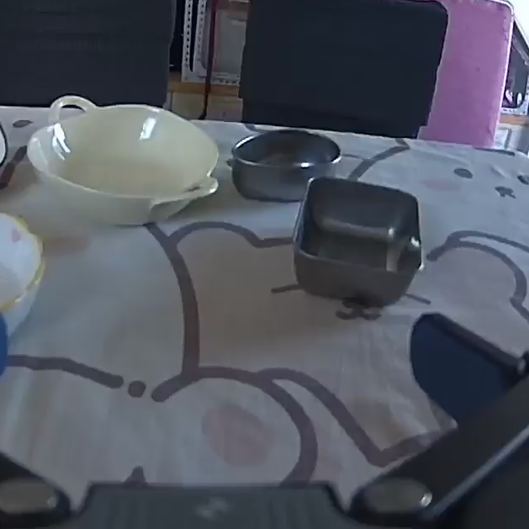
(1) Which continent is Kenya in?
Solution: Kenya is in Africa.
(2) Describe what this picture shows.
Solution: A gripper is held over a table with a patterned cloth, on which sit several bowls and metal containers, with chairs behind it.
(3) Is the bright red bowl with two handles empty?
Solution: The bowl with two handles is cream, not bright red, and it looks empty.
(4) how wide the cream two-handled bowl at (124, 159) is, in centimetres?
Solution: approx. 17.3 cm
